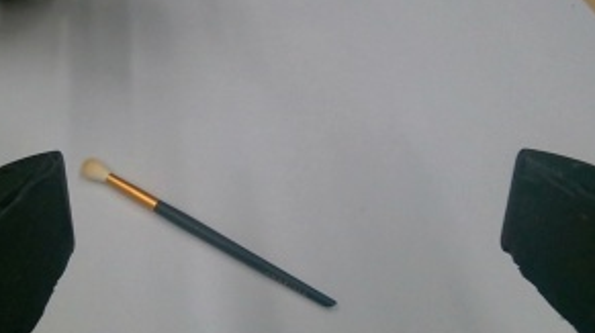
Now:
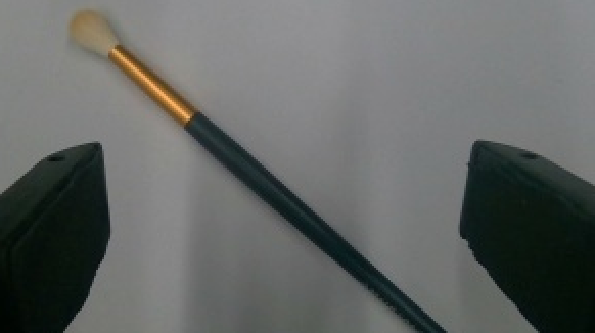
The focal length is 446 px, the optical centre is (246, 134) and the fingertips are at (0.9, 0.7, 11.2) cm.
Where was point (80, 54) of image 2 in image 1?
[87, 182]
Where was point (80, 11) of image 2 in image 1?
[88, 158]
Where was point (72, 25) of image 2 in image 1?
[83, 166]
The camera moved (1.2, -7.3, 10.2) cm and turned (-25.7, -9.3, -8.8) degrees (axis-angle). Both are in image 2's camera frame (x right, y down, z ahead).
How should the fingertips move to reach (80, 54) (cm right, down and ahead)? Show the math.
Match in image 1: (87, 182)
Lens distortion: small
Corrected for the turn = (87, 182) rotated by (25.7, 9.3, 8.8) degrees = (168, -42)
Disparity in y = -42 - 54 = -96 px
Pixels from centre = -42 - 134 = -176 px
Depth = (focal length × move down - pixels from centre × move ahead) / disparity = (446 × (-7.3) - (-176) × 10.2) / (-96) = (-3255.8 - (-1795.2)) / (-96) = -1460.6 / (-96) = 15.2 cm
Right of the camera = (x - centre x) × depth / focal length = (80 - 246) × 15.2 / 446 = -5.7 cm
Down from the camera = (y - centre y) × depth / focal length = (54 - 134) × 15.2 / 446 = -2.7 cm
Offset = (right, down, depth) - fingertips = (-5.7, -2.7, 15.2) - (0.9, 0.7, 11.2) = (-6.6, -3.4, 4.0) cm
Is that point where the fingertips would close? no
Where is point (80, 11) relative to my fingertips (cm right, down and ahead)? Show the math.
Match in image 1: (88, 158)
Lens distortion: small
Corrected for the turn = (88, 158) rotated by (25.7, 9.3, 8.8) degrees = (170, -69)
Disparity in x = 170 - 80 = 90 px
Pixels from centre = 170 - 246 = -76 px
Depth = (focal length × move right - pixels from centre × move ahead) / disparity = (446 × 1.2 - (-76) × 10.2) / 90 = (535.2 - (-775.2)) / 90 = 1310.4 / 90 = 14.6 cm
Right of the camera = (x - centre x) × depth / focal length = (80 - 246) × 14.6 / 446 = -5.4 cm
Down from the camera = (y - centre y) × depth / focal length = (11 - 134) × 14.6 / 446 = -4.0 cm
Offset = (right, down, depth) - fingertips = (-5.4, -4.0, 14.6) - (0.9, 0.7, 11.2) = (-6.3, -4.7, 3.4) cm
Is that point where the fingertips would close? no
